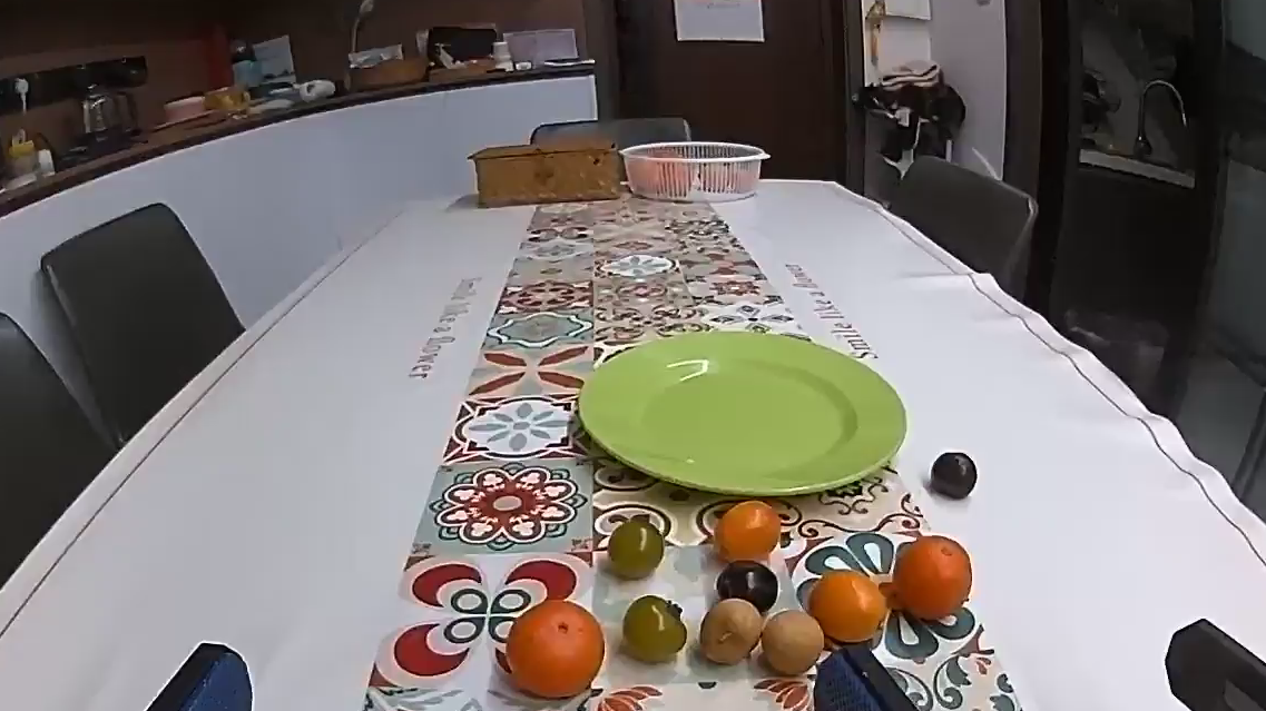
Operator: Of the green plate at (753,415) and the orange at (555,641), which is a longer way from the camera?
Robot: green plate
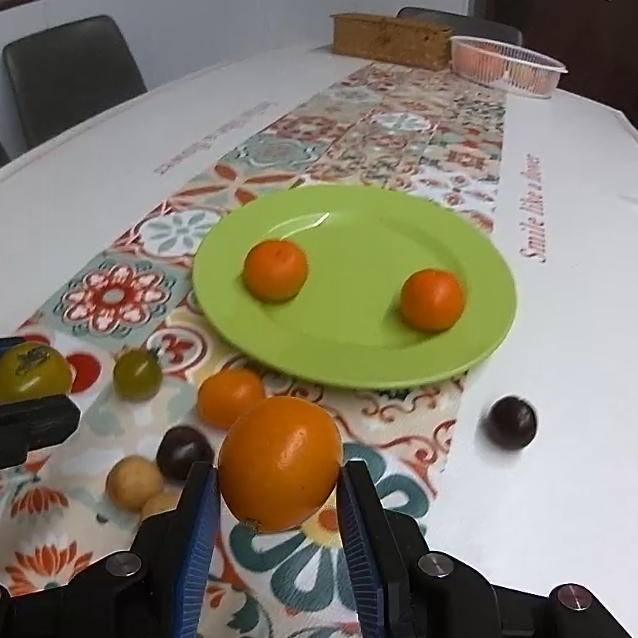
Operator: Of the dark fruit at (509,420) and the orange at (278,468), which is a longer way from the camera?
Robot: dark fruit
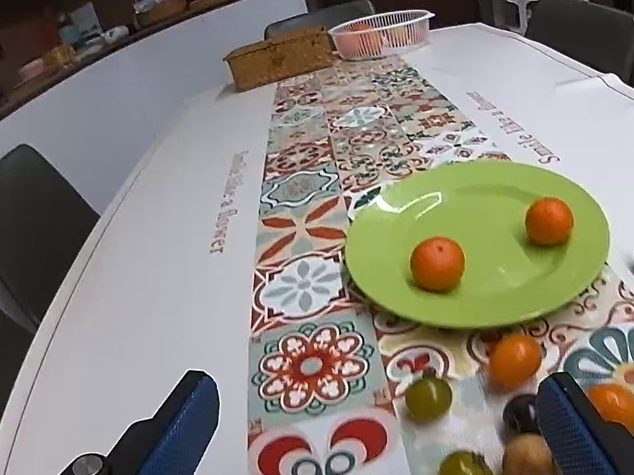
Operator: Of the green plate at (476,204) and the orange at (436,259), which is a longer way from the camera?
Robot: green plate
